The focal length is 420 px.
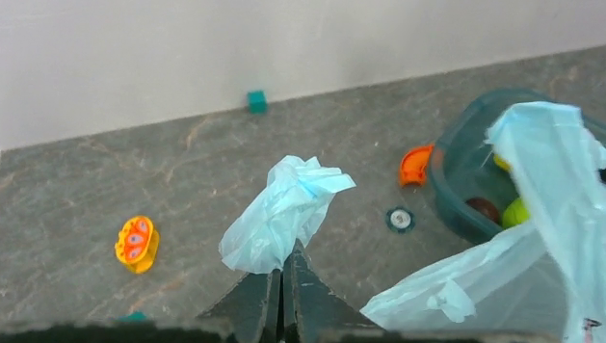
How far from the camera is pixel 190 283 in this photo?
0.505 meters

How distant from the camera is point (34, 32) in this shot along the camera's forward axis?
0.496 meters

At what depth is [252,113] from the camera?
0.673 m

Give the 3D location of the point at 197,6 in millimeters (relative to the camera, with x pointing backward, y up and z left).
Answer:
(-531, 207, 133)

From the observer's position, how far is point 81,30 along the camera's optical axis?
51.0 cm

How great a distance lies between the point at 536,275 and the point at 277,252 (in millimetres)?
166

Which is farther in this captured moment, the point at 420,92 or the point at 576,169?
the point at 420,92

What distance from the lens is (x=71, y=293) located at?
0.491 meters

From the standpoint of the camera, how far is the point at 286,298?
96 mm

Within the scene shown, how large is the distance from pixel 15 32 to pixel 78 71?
0.268ft

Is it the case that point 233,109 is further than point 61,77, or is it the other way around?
point 233,109

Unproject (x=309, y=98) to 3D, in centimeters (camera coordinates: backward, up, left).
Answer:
(-69.7, 11.9, -1.0)

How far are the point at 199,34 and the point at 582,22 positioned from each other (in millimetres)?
656

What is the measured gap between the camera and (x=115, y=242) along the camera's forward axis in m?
0.533

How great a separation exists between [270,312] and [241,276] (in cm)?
45.2

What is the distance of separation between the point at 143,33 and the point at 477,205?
48.0 centimetres

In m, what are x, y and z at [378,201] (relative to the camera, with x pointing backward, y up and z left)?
(-0.586, -0.043, -0.104)

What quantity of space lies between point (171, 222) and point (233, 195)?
0.091 metres

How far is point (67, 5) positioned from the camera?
0.483 meters

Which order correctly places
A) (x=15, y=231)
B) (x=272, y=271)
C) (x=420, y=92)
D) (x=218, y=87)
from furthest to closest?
(x=420, y=92), (x=218, y=87), (x=15, y=231), (x=272, y=271)

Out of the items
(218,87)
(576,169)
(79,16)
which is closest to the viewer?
(576,169)

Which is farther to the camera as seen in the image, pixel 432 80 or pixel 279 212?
pixel 432 80

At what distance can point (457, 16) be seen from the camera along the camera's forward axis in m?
0.664
